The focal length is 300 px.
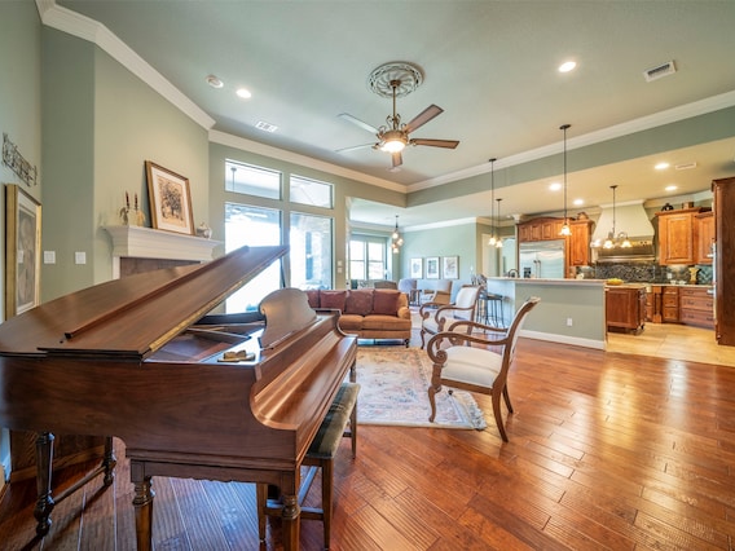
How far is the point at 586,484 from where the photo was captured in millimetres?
1650

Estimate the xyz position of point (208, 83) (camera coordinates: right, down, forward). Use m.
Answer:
(-1.79, -2.21, 3.55)

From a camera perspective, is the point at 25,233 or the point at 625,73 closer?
the point at 25,233

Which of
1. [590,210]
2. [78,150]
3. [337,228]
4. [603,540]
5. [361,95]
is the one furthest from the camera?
[590,210]

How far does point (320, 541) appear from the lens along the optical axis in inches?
55.2

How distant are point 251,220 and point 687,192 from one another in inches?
345

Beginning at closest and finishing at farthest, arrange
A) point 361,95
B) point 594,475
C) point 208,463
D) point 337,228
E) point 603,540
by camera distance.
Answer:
point 208,463 → point 603,540 → point 594,475 → point 361,95 → point 337,228

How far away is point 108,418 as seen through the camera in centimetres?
106

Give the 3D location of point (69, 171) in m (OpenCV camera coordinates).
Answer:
(-2.62, -0.93, 2.83)

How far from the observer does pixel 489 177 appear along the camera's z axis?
18.7 feet

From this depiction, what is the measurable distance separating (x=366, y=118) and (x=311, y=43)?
1.44 m

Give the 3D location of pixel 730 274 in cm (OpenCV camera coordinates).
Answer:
(536, -1, 405)

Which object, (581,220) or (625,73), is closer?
(625,73)

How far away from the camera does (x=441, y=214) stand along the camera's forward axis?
824cm

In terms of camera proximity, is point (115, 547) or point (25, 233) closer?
point (115, 547)

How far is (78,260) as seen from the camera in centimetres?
289

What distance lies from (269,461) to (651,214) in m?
9.18

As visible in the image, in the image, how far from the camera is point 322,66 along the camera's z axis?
3139mm

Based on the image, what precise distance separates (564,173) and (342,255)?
13.9 ft

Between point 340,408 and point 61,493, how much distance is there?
1.54 metres

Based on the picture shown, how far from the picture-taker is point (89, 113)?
2.89 m

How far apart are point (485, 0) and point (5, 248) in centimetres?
362

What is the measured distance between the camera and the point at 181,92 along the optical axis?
12.4 ft
